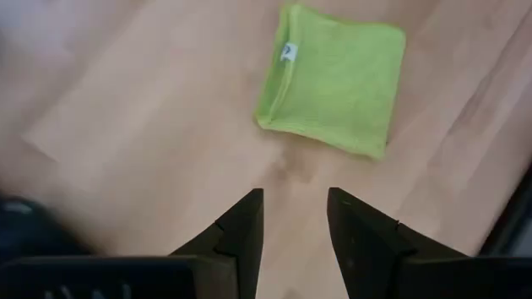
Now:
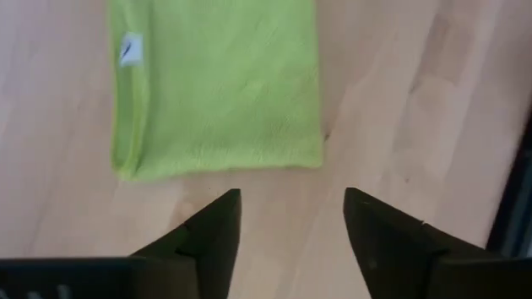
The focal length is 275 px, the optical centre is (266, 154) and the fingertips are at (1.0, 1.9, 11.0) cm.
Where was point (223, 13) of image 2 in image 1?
[346, 48]
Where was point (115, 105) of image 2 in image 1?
[262, 82]
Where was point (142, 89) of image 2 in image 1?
[288, 77]
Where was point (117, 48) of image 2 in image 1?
[278, 49]
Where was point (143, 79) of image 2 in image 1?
[290, 71]
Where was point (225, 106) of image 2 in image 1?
[331, 103]
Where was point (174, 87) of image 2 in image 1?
[304, 82]
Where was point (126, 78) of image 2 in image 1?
[277, 67]
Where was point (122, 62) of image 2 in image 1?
[281, 58]
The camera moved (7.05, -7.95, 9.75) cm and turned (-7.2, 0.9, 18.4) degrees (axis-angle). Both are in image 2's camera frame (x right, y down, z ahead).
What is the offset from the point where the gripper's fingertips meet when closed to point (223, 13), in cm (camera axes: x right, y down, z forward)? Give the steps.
Same point in image 1: (346, 48)
Lens distortion: small
Corrected for the turn = (346, 48) rotated by (7.2, -0.9, -18.4) degrees = (301, -14)
Disparity in x = 301 - 223 = 78 px
Pixels from centre = 301 - 266 = 35 px
Depth = (focal length × move right - pixels from centre × move ahead) / disparity = (275 × 7.05 - 35 × 9.75) / 78 = (1938.75 - 341.25) / 78 = 1597.5 / 78 = 20.5 cm
Right of the camera ≈ -3.3 cm
Down from the camera ≈ -10.7 cm
From the fingertips = (right, down, depth) - fingertips = (-3.3, -10.7, 20.5) - (1.0, 1.9, 11.0) = (-4.3, -12.6, 9.5) cm
Between the fingers? no
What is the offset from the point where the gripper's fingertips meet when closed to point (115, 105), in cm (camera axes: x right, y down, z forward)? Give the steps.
Same point in image 1: (262, 82)
Lens distortion: small
Corrected for the turn = (262, 82) rotated by (7.2, -0.9, -18.4) degrees = (228, 50)
Disparity in x = 228 - 115 = 113 px
Pixels from centre = 228 - 266 = -38 px
Depth = (focal length × move right - pixels from centre × move ahead) / disparity = (275 × 7.05 - (-38) × 9.75) / 113 = (1938.75 - (-370.5)) / 113 = 2309.25 / 113 = 20.4 cm
Right of the camera ≈ -11.4 cm
Down from the camera ≈ -3.7 cm
From the fingertips = (right, down, depth) - fingertips = (-11.4, -3.7, 20.4) - (1.0, 1.9, 11.0) = (-12.4, -5.6, 9.4) cm
Between the fingers? no
